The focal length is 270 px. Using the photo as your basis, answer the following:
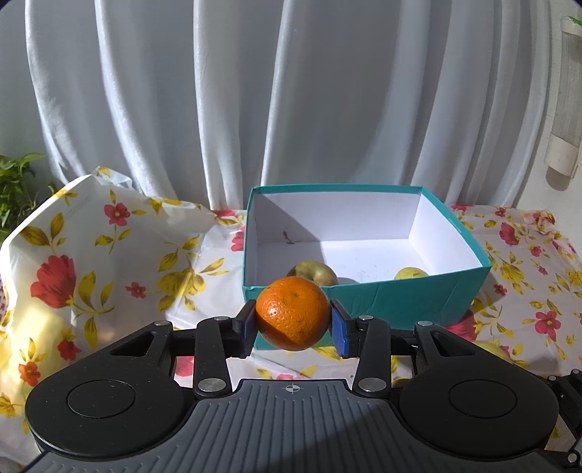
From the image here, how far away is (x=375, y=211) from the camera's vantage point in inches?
17.41

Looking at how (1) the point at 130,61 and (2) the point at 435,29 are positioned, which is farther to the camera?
(2) the point at 435,29

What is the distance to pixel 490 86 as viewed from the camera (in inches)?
16.08

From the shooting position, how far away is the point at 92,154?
421 mm

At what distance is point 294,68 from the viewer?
36.9 centimetres

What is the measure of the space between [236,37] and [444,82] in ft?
1.326

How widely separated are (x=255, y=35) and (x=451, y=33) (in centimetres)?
38.5

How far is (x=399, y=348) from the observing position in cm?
9.0

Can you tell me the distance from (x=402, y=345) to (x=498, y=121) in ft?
2.214

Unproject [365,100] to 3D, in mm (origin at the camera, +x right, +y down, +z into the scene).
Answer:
(138, -263, 448)

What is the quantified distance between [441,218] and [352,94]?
0.883ft

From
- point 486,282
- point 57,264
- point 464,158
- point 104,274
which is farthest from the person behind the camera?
point 464,158

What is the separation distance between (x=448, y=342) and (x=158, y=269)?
0.401m

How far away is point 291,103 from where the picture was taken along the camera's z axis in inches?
16.20

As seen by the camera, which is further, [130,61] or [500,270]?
[500,270]

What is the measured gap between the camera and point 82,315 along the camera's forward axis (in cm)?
26.9

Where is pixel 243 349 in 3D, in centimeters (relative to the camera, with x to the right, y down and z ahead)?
(-1.9, 4.4, 10.2)

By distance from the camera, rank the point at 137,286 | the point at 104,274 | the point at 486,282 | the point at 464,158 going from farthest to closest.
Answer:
the point at 464,158 → the point at 486,282 → the point at 137,286 → the point at 104,274

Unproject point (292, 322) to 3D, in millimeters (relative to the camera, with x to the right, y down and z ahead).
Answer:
(0, 37, 120)

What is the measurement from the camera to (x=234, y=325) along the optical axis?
0.344 ft

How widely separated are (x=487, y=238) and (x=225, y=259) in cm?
53.7

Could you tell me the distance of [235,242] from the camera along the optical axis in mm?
465

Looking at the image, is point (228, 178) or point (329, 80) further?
point (228, 178)
